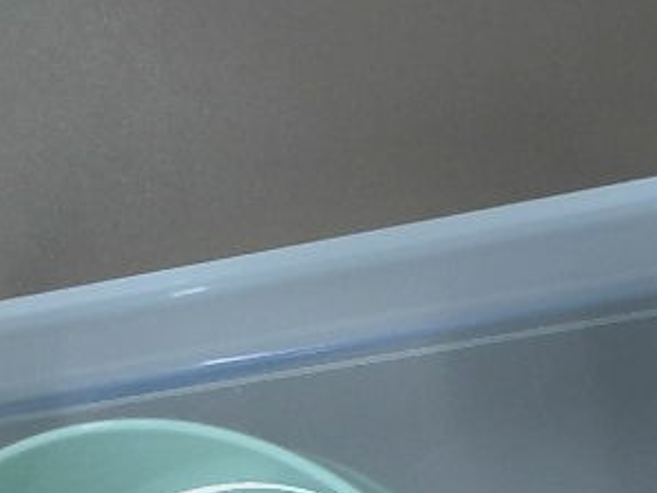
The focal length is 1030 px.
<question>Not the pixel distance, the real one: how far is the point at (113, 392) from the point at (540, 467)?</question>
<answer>5.5 in.</answer>
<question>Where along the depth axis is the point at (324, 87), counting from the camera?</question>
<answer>13.2 in.</answer>
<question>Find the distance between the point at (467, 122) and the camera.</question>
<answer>12.5 in.</answer>
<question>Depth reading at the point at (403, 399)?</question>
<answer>12.2 in.</answer>
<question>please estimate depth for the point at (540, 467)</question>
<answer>11.5 in.</answer>
